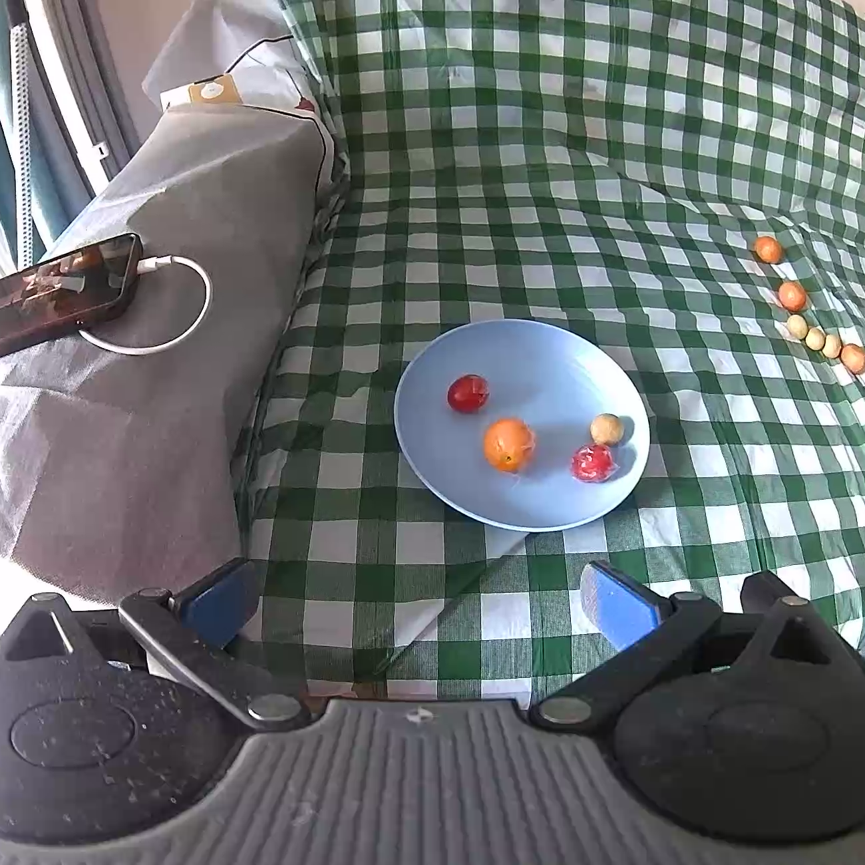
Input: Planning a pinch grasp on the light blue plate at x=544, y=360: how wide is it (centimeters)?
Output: 19.7
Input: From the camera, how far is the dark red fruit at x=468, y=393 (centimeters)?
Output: 37.4
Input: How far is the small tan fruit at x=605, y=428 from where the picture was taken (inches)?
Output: 14.2
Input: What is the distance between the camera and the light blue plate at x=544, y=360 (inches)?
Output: 16.3
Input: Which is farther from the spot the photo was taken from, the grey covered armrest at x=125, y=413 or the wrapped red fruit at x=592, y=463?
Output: wrapped red fruit
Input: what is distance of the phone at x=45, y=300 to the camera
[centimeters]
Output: 23.7
